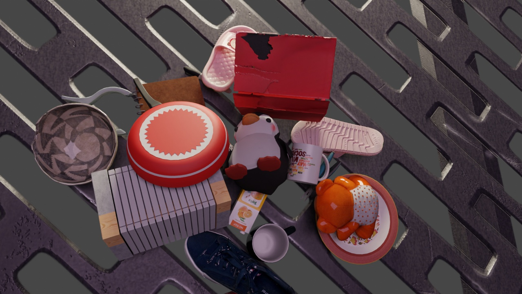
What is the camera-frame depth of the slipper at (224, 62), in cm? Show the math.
Edges: (245, 25), (214, 90)
True size parallel to the image plane ≈ 18.8 cm
Size in pixels = sqrt((245 - 214)^2 + (90 - 25)^2) = 72 px
Focal length ≈ 370 px
Depth = focal length * true size / size in pixels = 370 * 18.8 / 72 = 96.6 cm
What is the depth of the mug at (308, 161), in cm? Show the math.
Edges: (289, 166), (329, 166)
True size parallel to the image plane ≈ 9.8 cm
Size in pixels = 329 - 289 = 40 px
Depth = focal length * true size / size in pixels = 370 * 9.8 / 40 = 90.7 cm
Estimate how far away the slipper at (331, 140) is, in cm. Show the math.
Edges: (292, 128), (382, 149)
True size parallel to the image plane ≈ 24.3 cm
Size in pixels = sqrt((382 - 292)^2 + (149 - 128)^2) = 92 px
Depth = focal length * true size / size in pixels = 370 * 24.3 / 92 = 97.7 cm
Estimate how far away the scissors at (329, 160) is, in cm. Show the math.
Edges: (334, 153), (302, 198)
True size parallel to the image plane ≈ 14.3 cm
Size in pixels = sqrt((334 - 302)^2 + (198 - 153)^2) = 55 px
Depth = focal length * true size / size in pixels = 370 * 14.3 / 55 = 96.2 cm
